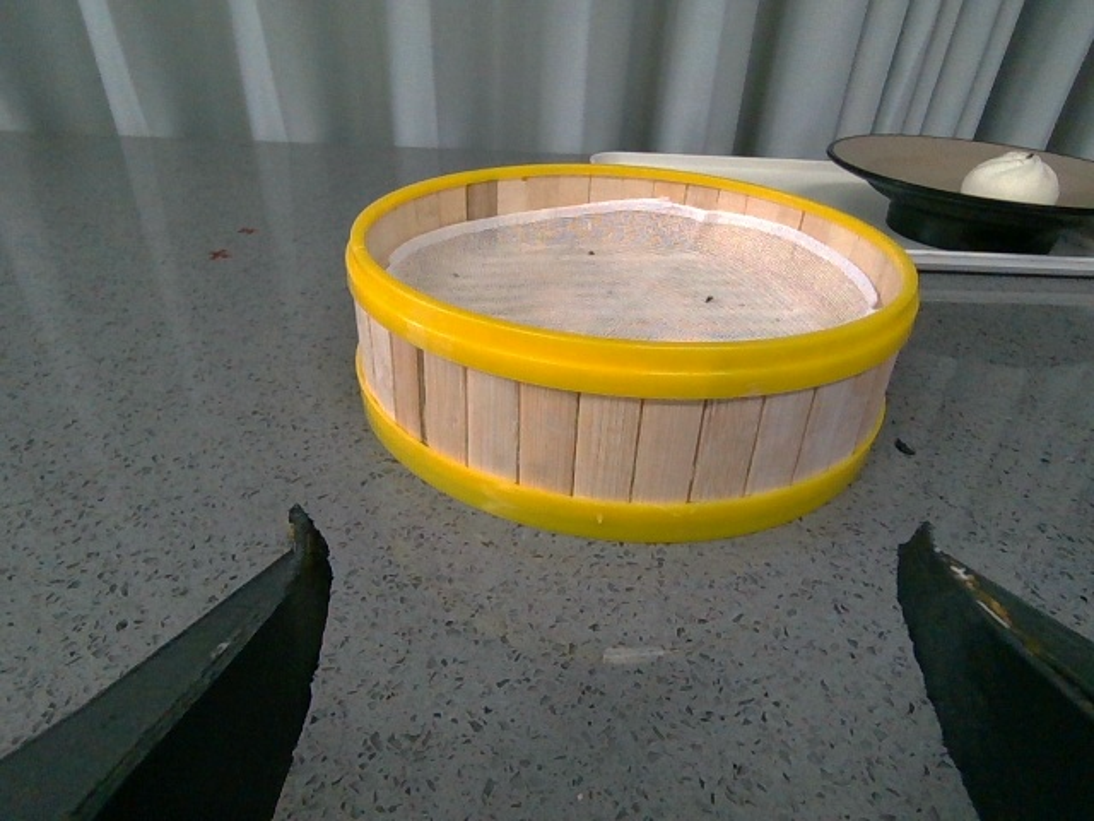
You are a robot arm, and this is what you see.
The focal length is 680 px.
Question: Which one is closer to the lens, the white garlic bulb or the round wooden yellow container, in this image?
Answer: The round wooden yellow container is nearer.

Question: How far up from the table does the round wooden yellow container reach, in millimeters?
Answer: It stands 64 millimetres high.

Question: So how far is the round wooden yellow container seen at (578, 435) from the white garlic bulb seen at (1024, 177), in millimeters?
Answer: roughly 400 millimetres

